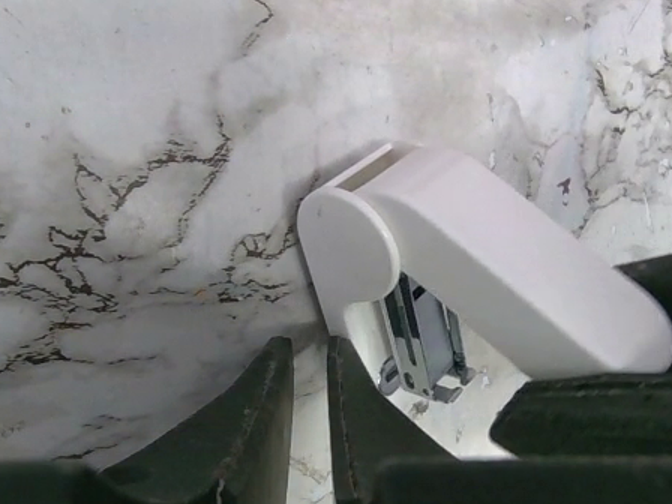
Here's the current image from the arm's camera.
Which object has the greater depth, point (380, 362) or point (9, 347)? Point (380, 362).
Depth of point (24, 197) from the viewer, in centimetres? Around 11.0 cm.
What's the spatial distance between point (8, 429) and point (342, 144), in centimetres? Around 8.9 cm.
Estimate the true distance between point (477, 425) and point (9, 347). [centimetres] Around 14.7 cm.
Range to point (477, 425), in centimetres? Around 21.0 cm.
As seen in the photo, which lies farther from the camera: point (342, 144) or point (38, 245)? Point (342, 144).
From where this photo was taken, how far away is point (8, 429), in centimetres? Around 11.8 cm.
